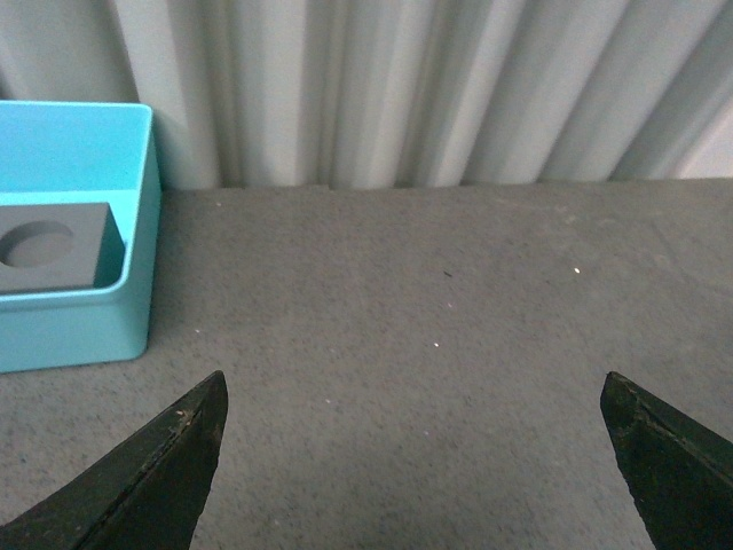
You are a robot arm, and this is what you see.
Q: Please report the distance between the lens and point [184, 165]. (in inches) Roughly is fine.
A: About 20 inches
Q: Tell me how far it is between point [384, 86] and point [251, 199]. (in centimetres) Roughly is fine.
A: About 19 centimetres
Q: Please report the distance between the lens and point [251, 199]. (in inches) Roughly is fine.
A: About 21 inches
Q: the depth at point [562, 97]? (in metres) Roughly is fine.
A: About 0.54 metres
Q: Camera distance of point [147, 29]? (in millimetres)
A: About 393 millimetres
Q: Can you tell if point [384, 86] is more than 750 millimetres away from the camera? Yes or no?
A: No
